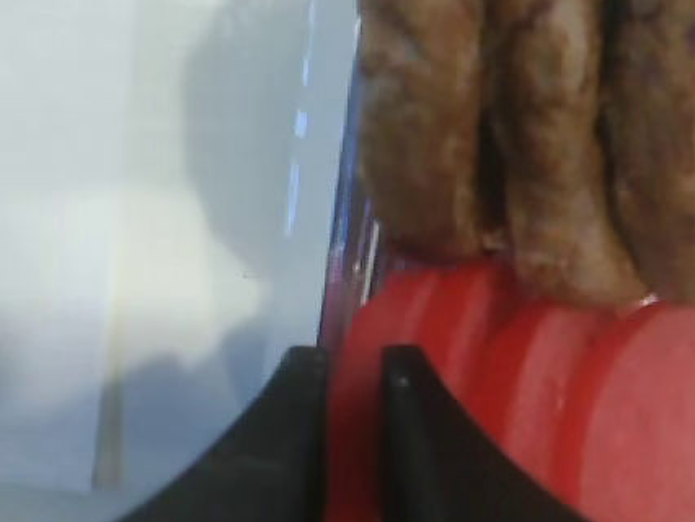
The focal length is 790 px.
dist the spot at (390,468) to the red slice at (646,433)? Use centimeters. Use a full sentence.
Between the spot at (390,468) and the red slice at (646,433), the distance is 8.8 cm.
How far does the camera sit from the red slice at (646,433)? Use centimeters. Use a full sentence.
From the viewpoint of this photo, the red slice at (646,433) is 16.3 cm away.
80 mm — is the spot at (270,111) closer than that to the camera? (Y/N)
N
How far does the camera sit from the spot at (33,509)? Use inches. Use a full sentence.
In camera coordinates, the spot at (33,509) has a depth of 7.0 in.
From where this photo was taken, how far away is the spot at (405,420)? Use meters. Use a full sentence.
The z-distance from the camera to the spot at (405,420) is 0.093 m.
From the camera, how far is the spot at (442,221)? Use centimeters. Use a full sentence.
The spot at (442,221) sits 12.0 cm from the camera.
